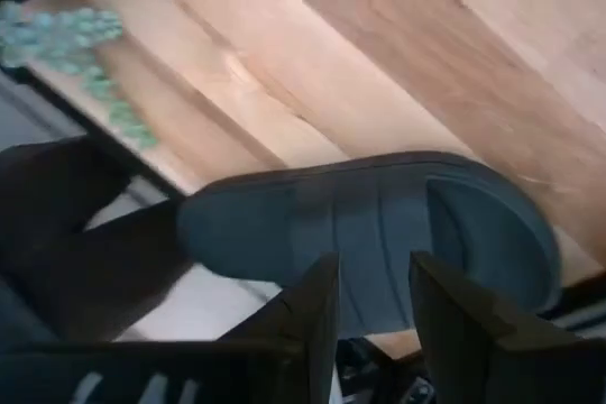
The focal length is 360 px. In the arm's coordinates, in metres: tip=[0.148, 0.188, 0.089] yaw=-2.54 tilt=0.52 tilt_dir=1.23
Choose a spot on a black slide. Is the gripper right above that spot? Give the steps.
Black slide: pixel (360, 230)
Going straight down, the gripper lands at: (455, 124)
Error right in the picture: about -0.028 m
Error up in the picture: about -0.040 m
Picture right, in the arm's axes = (cos(yaw), sin(yaw)) = (cos(-2.54), sin(-2.54)) = (-0.824, -0.566)
Picture up, in the arm's axes = (-sin(yaw), cos(yaw)) = (0.566, -0.824)
Move = error right * picture right + error up * picture up = -0.028 * (-0.824, -0.566) + (-0.040) * (0.566, -0.824) = (0.000, 0.049) m
Goal = tip + move = (0.148, 0.188) + (0.000, 0.049) = (0.148, 0.237) m
Distance to move = sqrt(0.000^2 + 0.049^2) = 0.049 m
Lined up (within 0.02 m)? 0.049 >= 0.02, so no
